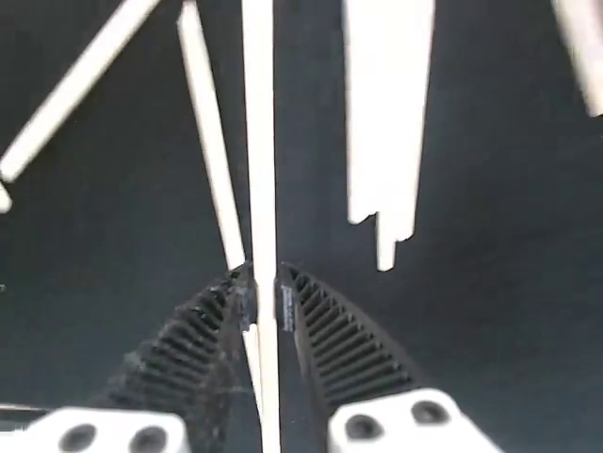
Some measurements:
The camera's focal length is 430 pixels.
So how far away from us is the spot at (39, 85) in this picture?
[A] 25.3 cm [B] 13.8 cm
B
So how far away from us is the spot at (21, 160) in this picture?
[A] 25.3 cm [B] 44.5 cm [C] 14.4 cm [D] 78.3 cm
C
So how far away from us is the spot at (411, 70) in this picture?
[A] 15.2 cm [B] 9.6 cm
A
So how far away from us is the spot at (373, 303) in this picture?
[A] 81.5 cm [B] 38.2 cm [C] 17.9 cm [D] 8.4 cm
C
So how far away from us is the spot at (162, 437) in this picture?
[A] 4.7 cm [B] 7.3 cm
B
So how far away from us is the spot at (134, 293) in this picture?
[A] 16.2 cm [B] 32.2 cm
A
